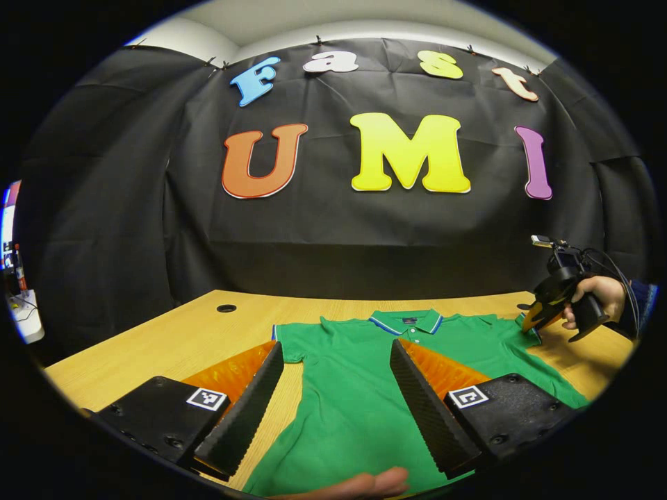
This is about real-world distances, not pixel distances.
The estimated distance from the spot at column 249, row 214 to the spot at column 319, row 118 is 42.7 cm.
The distance from the camera to the spot at column 319, row 118 is 61.8 cm.
The camera sees the spot at column 255, row 106 at a depth of 64.0 cm.
Along the camera's viewing axis, the spot at column 445, row 152 is 53.1 cm out.
The z-distance from the camera to the spot at column 178, row 145 is 61.1 cm.
Along the camera's viewing axis, the spot at column 249, row 214 is 63.4 cm out.
The depth at the spot at column 172, row 298 is 66.7 cm.
